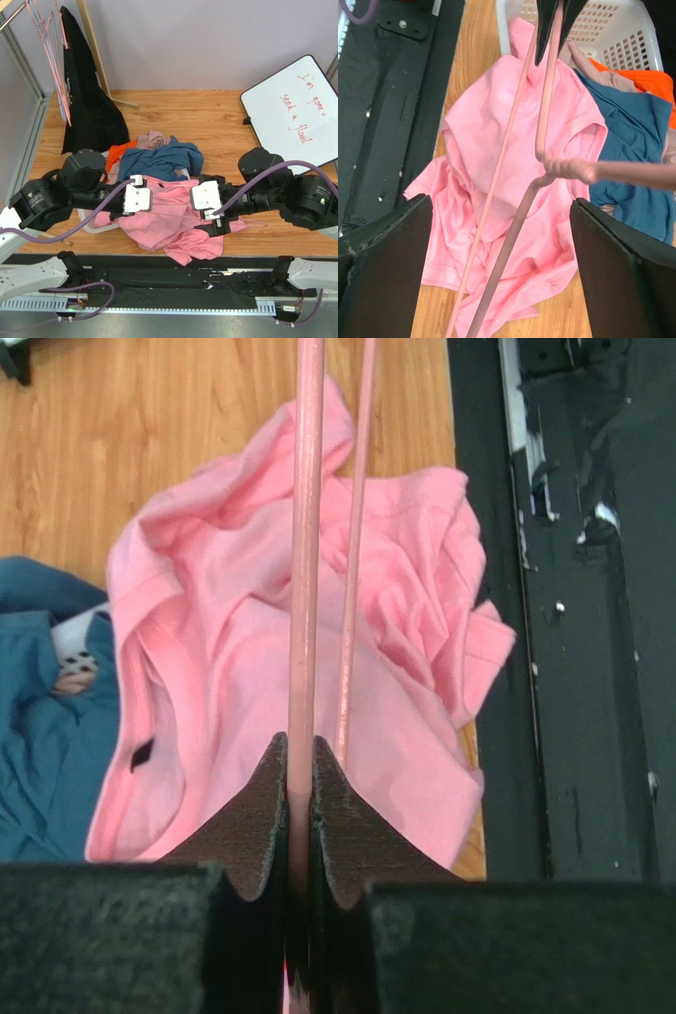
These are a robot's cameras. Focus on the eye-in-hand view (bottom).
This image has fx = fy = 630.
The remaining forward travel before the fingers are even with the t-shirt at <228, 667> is 5.4 inches.
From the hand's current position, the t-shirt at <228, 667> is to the left.
